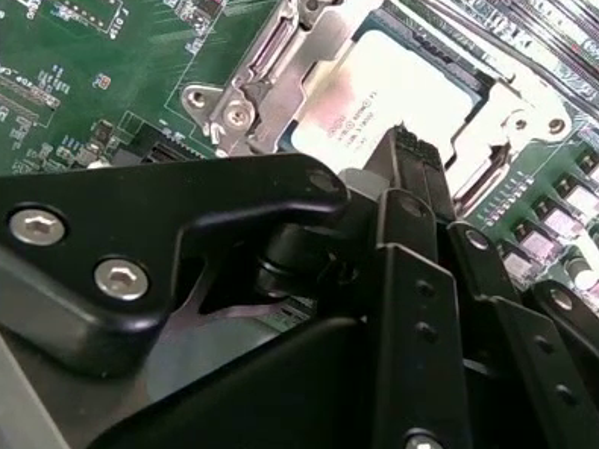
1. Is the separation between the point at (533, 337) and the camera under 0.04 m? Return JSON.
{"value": false}
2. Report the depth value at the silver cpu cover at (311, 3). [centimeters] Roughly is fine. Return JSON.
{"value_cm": 16}
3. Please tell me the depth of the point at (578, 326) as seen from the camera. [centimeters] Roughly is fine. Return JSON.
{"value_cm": 11}
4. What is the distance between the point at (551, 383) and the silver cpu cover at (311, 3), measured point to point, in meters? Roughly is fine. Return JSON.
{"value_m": 0.12}
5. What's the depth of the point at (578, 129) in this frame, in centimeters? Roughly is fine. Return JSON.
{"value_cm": 18}
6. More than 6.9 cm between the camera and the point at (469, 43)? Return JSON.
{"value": true}
